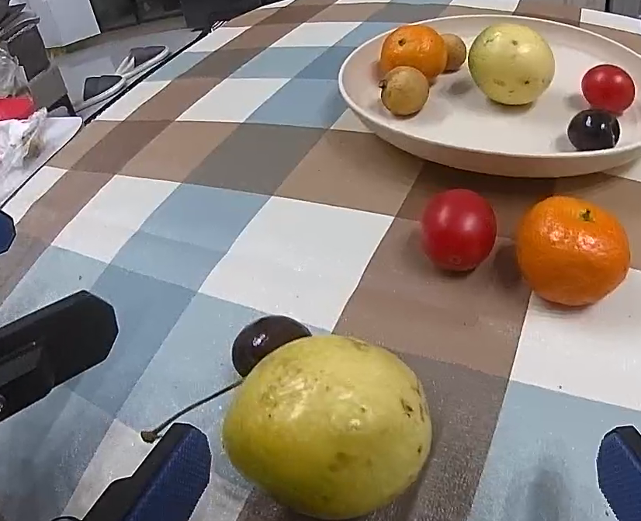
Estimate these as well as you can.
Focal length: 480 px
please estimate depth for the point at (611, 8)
About 49.5 inches.

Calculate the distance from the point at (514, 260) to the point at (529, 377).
Approximately 2.2 inches.

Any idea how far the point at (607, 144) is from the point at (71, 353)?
I'd say 9.5 inches.

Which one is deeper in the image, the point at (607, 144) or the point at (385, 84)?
Looks like the point at (385, 84).

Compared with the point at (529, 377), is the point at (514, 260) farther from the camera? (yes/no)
Yes

